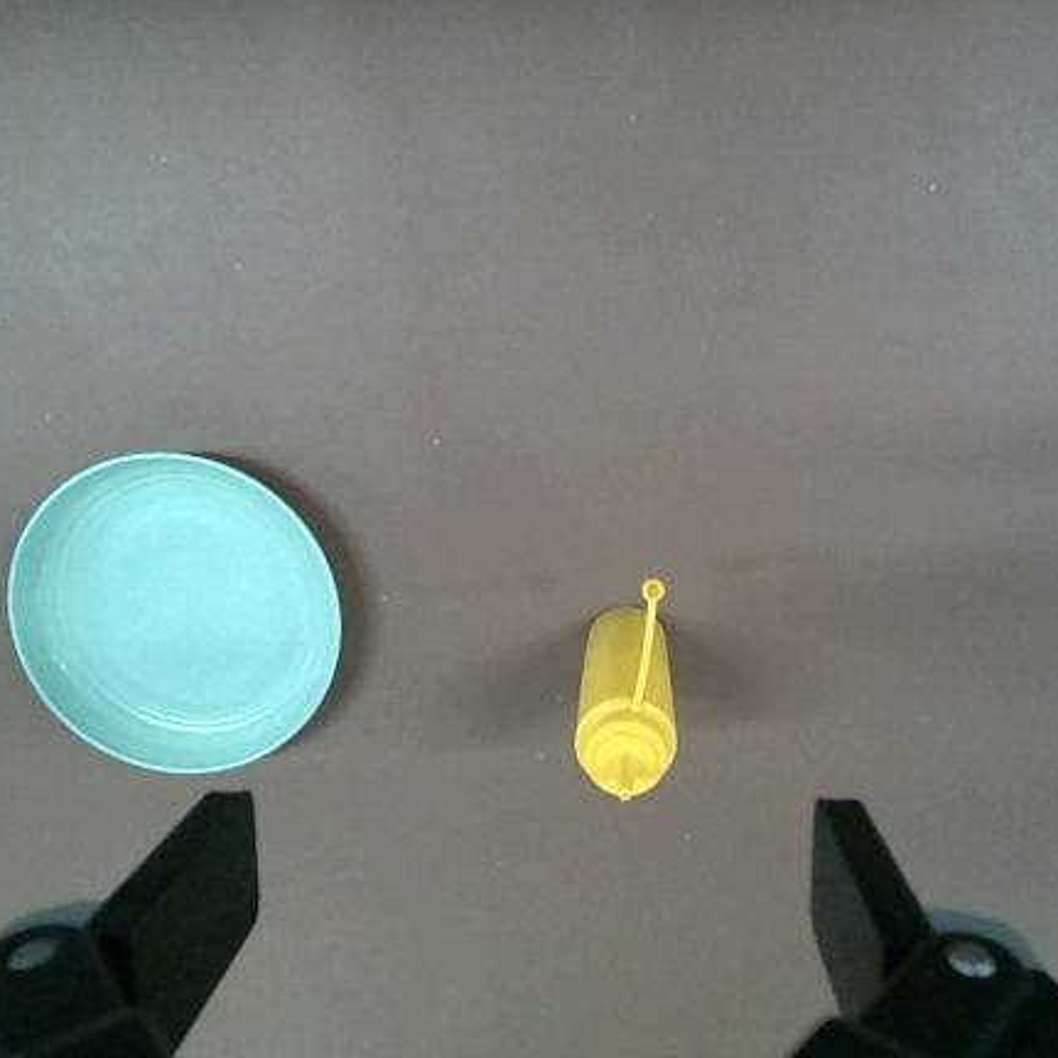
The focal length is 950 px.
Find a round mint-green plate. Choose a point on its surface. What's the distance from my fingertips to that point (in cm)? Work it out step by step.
Where the fingertips would meet: pixel (542, 818), depth ≈ 16.4 cm
Round mint-green plate: pixel (175, 614), depth ≈ 57.6 cm
Forward = object depth - fingertip depth = 57.6 - 16.4 = 41.2 cm
Right of the fingertips ≈ -25.1 cm
Down from the fingertips ≈ 2.7 cm
Straight-line distance = √(forward² + right² + down²) = √(41.2² + (-25.1)² + 2.7²) = 48.3 cm
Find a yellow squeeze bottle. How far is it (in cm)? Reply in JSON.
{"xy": [624, 740], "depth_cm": 43.6}
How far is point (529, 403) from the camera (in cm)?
55.4
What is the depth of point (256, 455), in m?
0.563
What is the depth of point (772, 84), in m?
0.520
